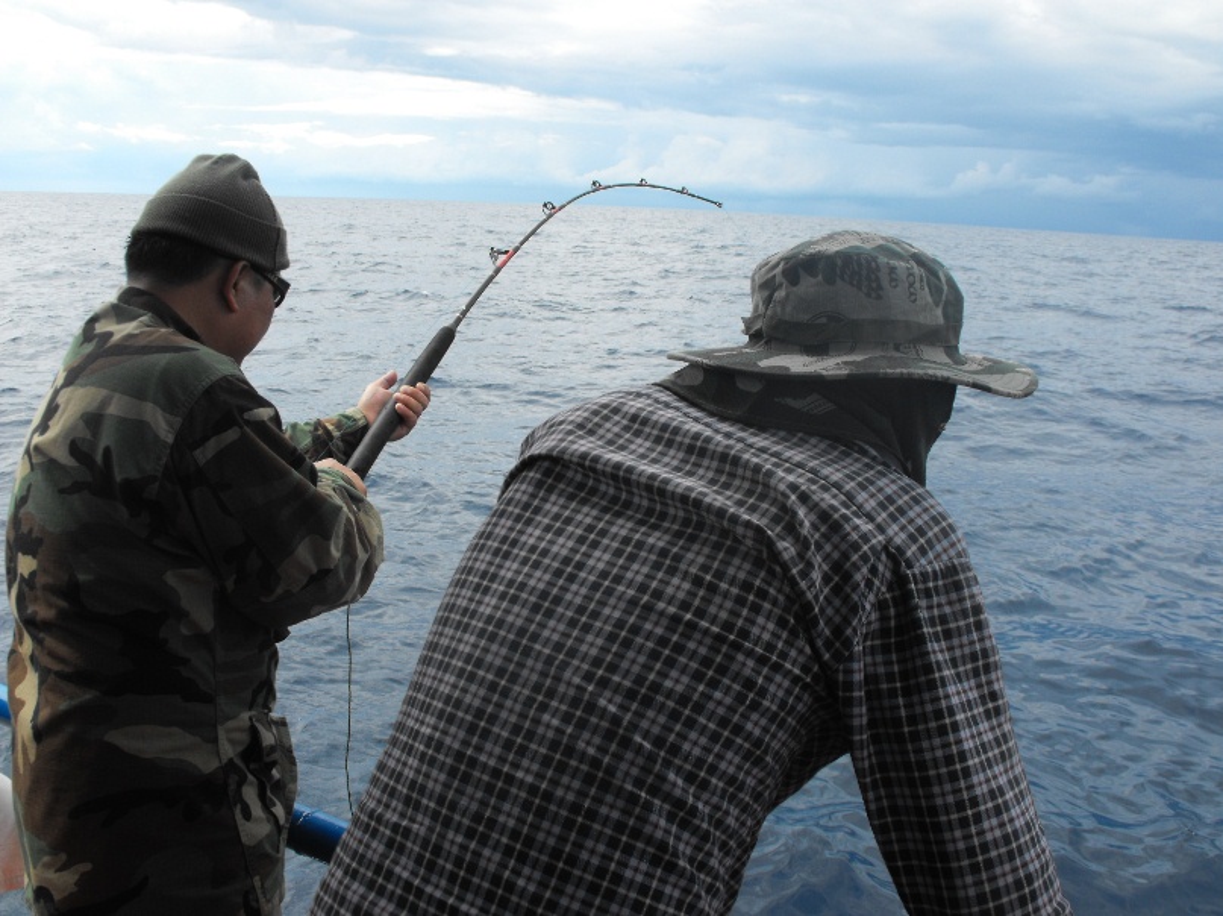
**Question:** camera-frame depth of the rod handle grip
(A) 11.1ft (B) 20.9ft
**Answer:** (A) 11.1ft

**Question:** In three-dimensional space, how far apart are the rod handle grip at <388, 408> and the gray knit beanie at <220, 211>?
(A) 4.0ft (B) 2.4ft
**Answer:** (B) 2.4ft

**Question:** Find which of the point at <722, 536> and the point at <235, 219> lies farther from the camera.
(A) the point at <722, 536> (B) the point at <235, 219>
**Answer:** (B) the point at <235, 219>

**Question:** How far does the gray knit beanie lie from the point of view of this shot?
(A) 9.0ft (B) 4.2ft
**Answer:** (A) 9.0ft

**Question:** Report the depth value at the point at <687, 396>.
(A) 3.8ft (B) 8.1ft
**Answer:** (B) 8.1ft

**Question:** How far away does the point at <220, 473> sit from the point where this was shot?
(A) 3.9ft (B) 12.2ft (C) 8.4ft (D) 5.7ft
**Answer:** (C) 8.4ft

